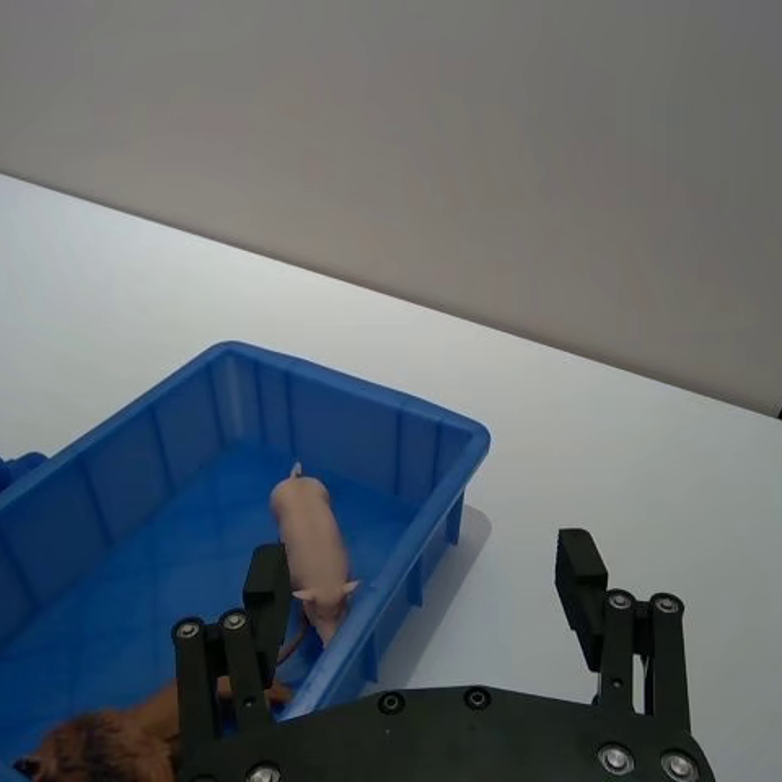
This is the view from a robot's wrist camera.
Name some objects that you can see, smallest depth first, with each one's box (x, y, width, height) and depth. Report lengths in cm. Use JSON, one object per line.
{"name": "brown toy lion", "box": [13, 678, 279, 104], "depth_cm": 24.2}
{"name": "pink toy pig", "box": [270, 463, 88, 184], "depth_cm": 28.6}

